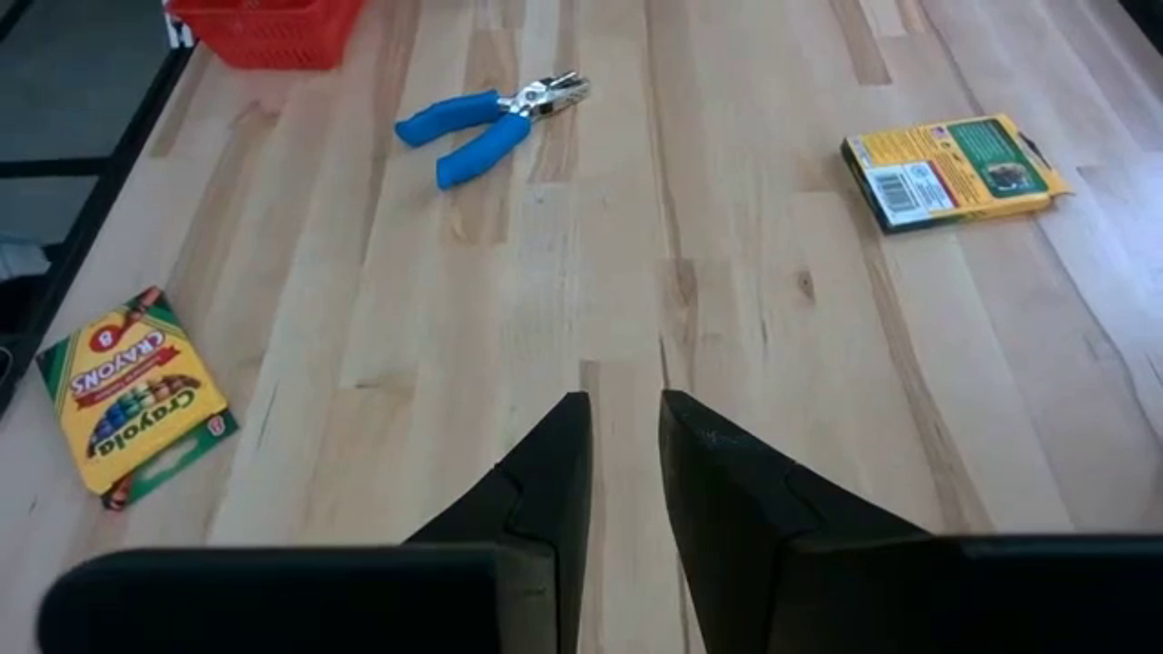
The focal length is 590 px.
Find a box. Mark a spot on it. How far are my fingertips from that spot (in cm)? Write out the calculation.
Where the fingertips would meet: pixel (636, 423), depth ≈ 10.9 cm
Box: pixel (942, 173), depth ≈ 35.8 cm
Ahead = object depth − fingertip depth = 35.8 − 10.9 = 24.9 cm
Right of the fingertips ≈ 21.1 cm
Down from the fingertips ≈ -10.9 cm
Total distance = √(ahead² + right² + down²) = √(24.9² + 21.1² + (-10.9)²) = 34.4 cm
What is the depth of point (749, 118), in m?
0.406
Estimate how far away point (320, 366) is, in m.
0.331
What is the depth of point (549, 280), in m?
0.350
